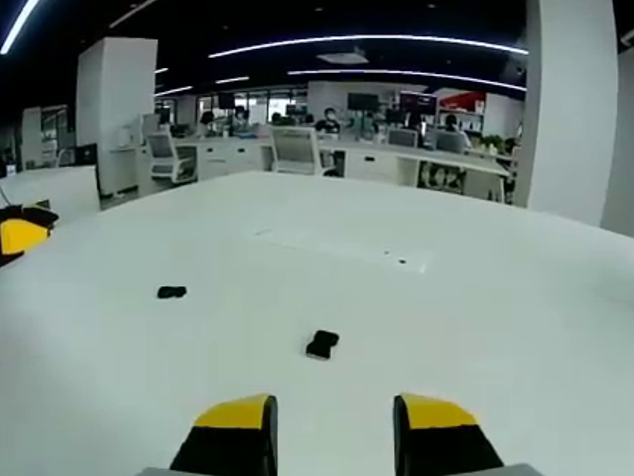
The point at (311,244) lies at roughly 47.4 centimetres from the camera.
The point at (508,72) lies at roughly 421.1 centimetres from the camera.
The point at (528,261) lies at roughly 43.2 centimetres from the camera.
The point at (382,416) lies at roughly 18.6 centimetres from the camera.
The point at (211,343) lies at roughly 25.6 centimetres from the camera.
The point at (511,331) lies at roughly 26.8 centimetres from the camera.
